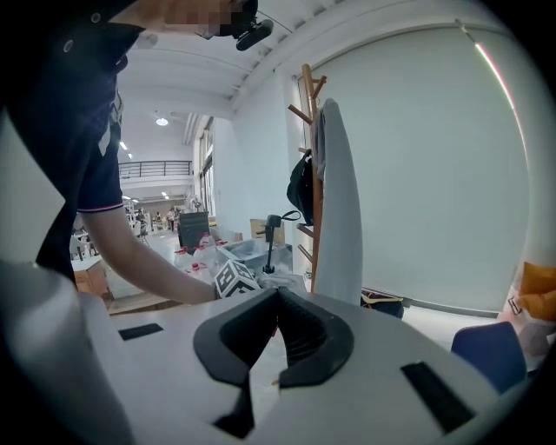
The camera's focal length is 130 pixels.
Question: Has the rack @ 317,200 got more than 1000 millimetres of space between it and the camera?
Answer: no

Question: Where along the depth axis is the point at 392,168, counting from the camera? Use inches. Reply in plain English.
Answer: The range from the camera to the point at 392,168 is 26.4 inches.

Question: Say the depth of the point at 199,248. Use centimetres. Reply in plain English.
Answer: The z-distance from the camera to the point at 199,248 is 150.3 centimetres.

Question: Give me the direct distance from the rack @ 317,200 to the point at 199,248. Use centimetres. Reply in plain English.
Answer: As the crow flies, the rack @ 317,200 to the point at 199,248 is 163.2 centimetres.

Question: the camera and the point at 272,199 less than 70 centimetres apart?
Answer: no

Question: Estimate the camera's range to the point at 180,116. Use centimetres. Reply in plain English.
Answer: The distance between the lens and the point at 180,116 is 348.3 centimetres.

